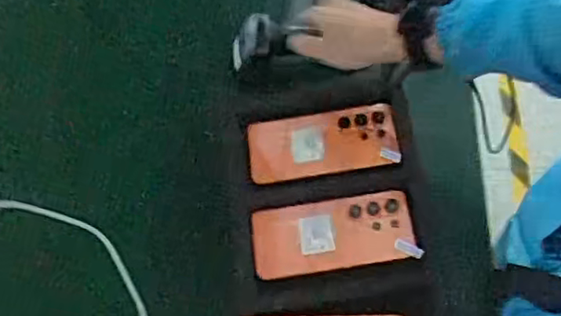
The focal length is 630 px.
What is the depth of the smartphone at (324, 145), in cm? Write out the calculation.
Edge pixels: (248, 157), (397, 134)
True size parallel to the image plane: about 17.7 cm
Apparent size = sqrt((397 - 248)^2 + (157 - 134)^2) = 151 px
Distance from the camera = focal length * true size / apparent size = 630 * 17.7 / 151 = 73.8 cm
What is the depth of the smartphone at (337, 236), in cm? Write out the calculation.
Edge pixels: (252, 248), (412, 223)
True size parallel to the image plane: about 17.7 cm
Apparent size = sqrt((412 - 252)^2 + (248 - 223)^2) = 162 px
Distance from the camera = focal length * true size / apparent size = 630 * 17.7 / 162 = 68.8 cm
